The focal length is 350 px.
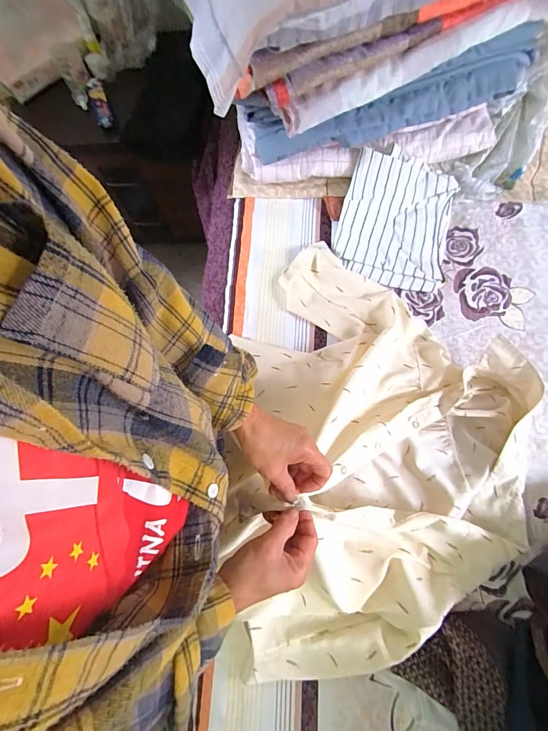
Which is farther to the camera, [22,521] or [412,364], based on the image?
[412,364]

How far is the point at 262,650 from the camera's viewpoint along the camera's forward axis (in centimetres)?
52.3

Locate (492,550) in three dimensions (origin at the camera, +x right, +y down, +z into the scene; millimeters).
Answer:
(337, 285, 533)

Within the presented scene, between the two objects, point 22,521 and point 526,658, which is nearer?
point 22,521

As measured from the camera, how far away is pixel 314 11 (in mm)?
439

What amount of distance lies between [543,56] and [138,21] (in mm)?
991

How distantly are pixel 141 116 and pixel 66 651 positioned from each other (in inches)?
48.55

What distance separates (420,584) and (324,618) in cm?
15.6

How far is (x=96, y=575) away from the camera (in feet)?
0.69

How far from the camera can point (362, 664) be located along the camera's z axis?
1.621 ft

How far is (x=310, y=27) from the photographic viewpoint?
46.1 centimetres

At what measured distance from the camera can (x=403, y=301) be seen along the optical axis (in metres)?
0.69

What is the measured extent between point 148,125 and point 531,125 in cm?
95.3

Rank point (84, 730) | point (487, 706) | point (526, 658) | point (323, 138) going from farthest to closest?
1. point (323, 138)
2. point (526, 658)
3. point (487, 706)
4. point (84, 730)

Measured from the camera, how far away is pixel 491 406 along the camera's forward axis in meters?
0.60

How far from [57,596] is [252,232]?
0.71m

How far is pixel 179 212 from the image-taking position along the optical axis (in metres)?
1.20

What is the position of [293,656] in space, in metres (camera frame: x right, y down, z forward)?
(0.029, 0.438, 0.520)

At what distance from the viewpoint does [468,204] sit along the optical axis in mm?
747

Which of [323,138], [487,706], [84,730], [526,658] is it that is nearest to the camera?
[84,730]

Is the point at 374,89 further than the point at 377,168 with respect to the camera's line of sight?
No

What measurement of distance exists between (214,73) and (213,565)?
0.60m

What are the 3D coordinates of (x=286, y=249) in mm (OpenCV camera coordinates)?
(26, -244, 732)
